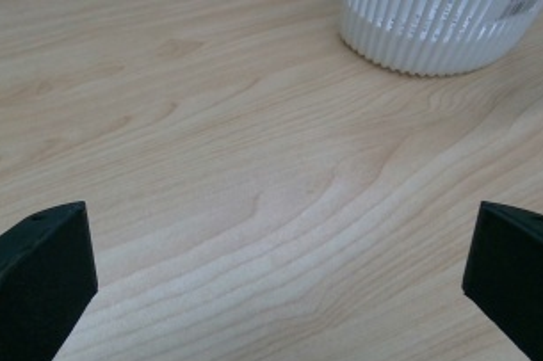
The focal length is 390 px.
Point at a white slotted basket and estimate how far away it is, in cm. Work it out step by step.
Pixel: (426, 38)
Endpoints: (344, 38), (518, 38)
Apparent size = 518 − 344 = 174 px
Actual size ≈ 12.3 cm
Depth = focal length × actual size / apparent size = 390 × 12.3 / 174 = 27.6 cm
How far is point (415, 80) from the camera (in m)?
0.286
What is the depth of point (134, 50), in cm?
30.6
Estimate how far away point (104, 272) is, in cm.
19.4
